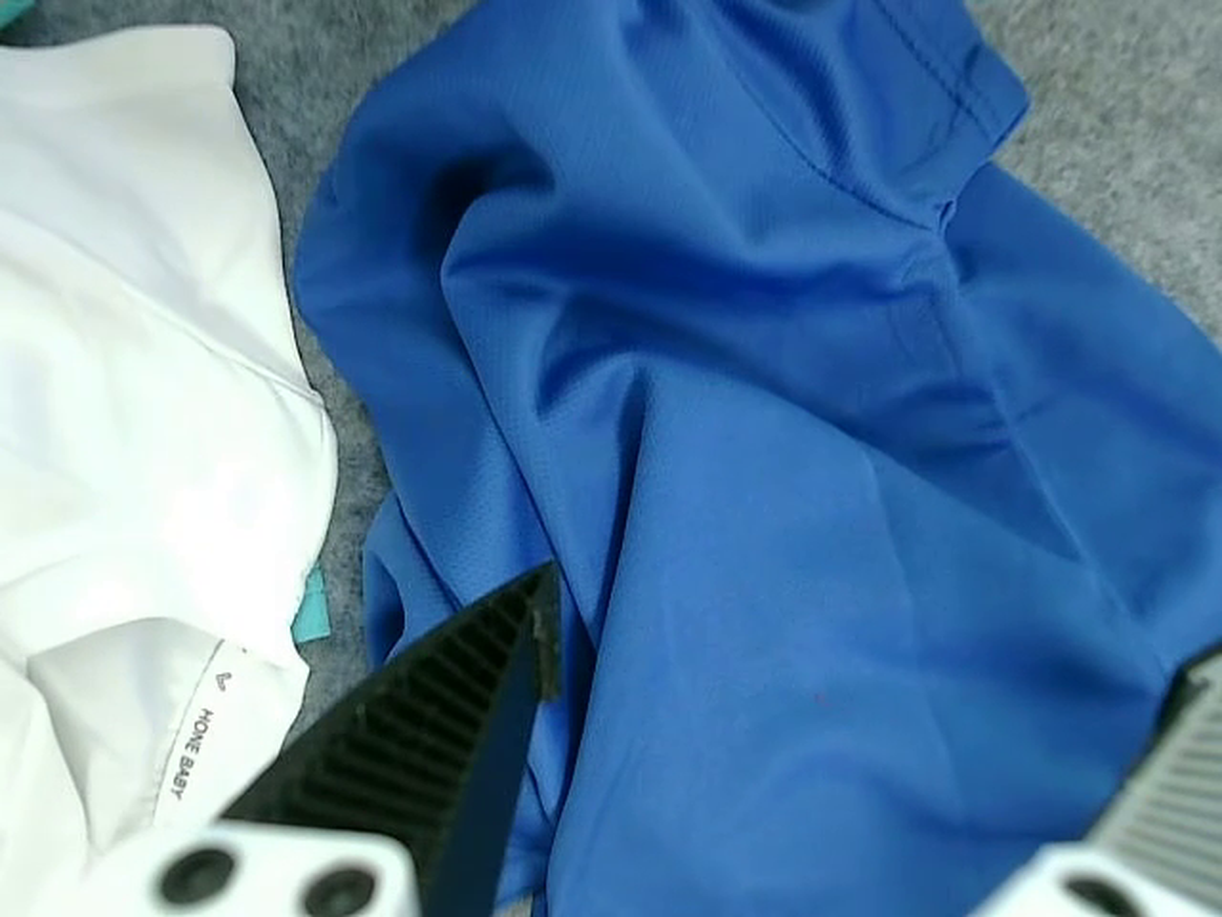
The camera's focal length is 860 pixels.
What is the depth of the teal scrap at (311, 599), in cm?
23.5
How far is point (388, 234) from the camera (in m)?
0.219
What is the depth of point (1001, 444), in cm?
22.5
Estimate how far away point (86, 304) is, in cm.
20.0
